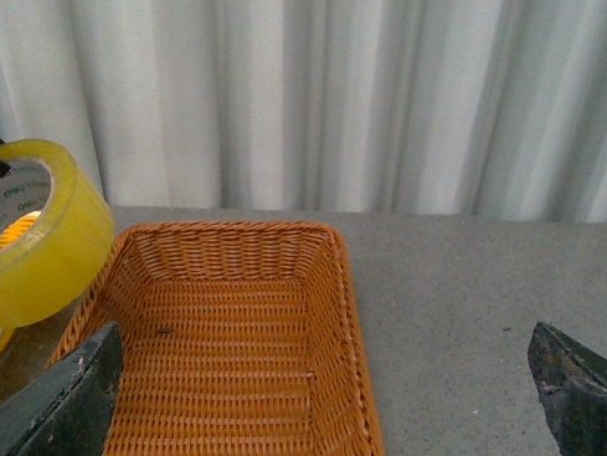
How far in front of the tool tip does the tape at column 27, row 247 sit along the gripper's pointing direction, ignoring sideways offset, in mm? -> About 142 mm, forward only.
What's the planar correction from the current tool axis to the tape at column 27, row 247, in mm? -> The in-plane displacement from the gripper axis to the tape at column 27, row 247 amounts to 139 mm to the left and 71 mm down.
